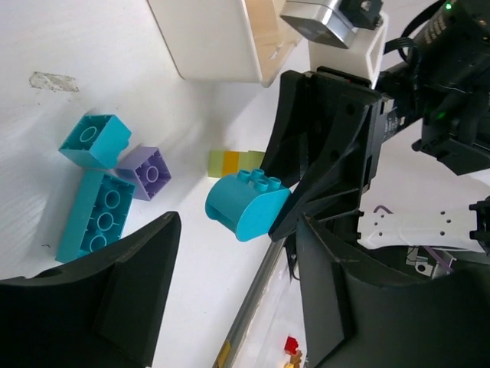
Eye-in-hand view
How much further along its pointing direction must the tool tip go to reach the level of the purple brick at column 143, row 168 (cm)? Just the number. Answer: 7.9
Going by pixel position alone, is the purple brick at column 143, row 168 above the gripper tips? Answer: Yep.
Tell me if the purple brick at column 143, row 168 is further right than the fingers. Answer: Nope.
